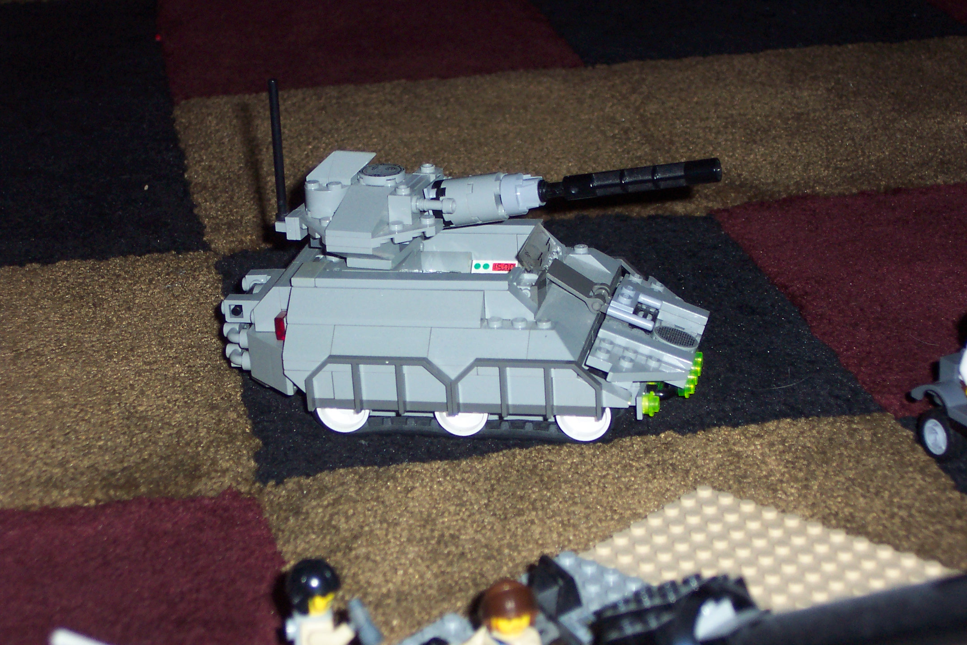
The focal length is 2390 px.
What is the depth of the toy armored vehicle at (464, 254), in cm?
79.4
